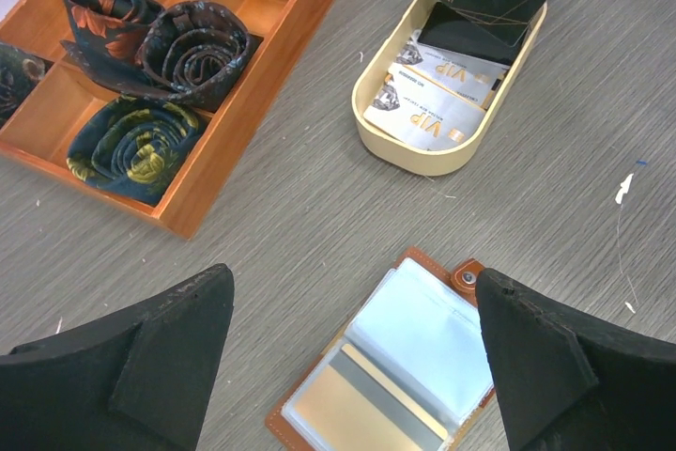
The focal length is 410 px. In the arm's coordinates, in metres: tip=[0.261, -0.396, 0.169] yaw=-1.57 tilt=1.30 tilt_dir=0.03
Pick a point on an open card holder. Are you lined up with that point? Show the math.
Open card holder: pixel (413, 356)
Spot straight below the gripper: (375, 337)
Offset right in the image: about 0.025 m
Offset up in the image: about -0.013 m
Image right, in the arm's axes = (cos(yaw), sin(yaw)) = (cos(-1.57), sin(-1.57)) = (0.001, -1.000)
Image up, in the arm's axes = (-sin(yaw), cos(yaw)) = (1.000, 0.001)
Move = offset right * image right + offset up * image up = 0.025 * (0.001, -1.000) + (-0.013) * (1.000, 0.001) = (-0.013, -0.025) m
Target = tip + move = (0.261, -0.396) + (-0.013, -0.025) = (0.248, -0.421) m
Length of the move = sqrt((-0.013)^2 + (-0.025)^2) = 0.028 m
Lined up (within 0.02 m)? 0.028 >= 0.02, so no
